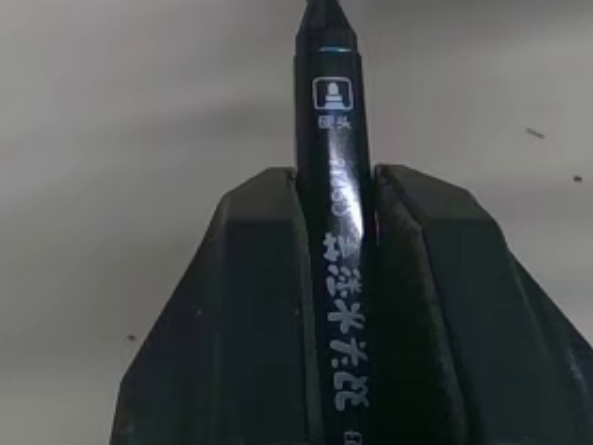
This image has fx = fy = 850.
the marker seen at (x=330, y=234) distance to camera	3 inches.
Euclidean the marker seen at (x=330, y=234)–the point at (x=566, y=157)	6 inches.
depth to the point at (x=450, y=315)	3 inches.
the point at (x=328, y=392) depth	3 inches.
